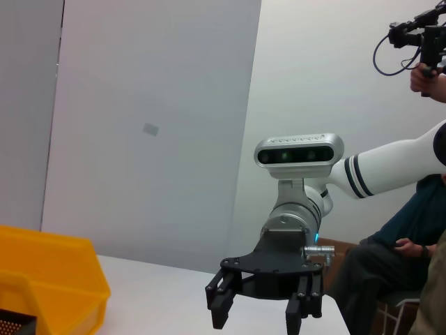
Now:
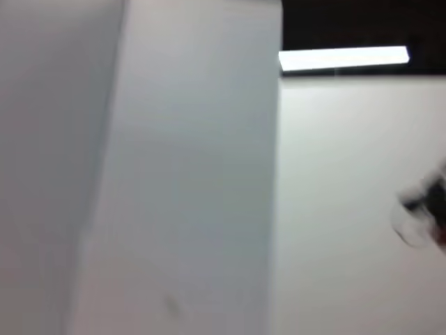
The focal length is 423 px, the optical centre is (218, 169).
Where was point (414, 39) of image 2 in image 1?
out of view
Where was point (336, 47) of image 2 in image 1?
out of view
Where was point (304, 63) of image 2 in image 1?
out of view
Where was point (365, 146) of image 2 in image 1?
out of view
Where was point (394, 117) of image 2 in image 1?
out of view
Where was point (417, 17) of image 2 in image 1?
out of view
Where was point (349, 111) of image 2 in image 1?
out of view
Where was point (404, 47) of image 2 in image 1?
out of view
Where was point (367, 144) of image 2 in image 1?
out of view
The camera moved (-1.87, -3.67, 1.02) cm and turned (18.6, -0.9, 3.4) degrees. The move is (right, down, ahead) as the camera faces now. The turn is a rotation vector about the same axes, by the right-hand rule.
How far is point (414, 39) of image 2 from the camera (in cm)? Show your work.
Same point in image 1: out of view, so can't triangulate
Depth ≈ 262.0 cm
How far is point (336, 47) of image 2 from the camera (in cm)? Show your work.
Same point in image 1: out of view, so can't triangulate
Depth ≈ 261.8 cm
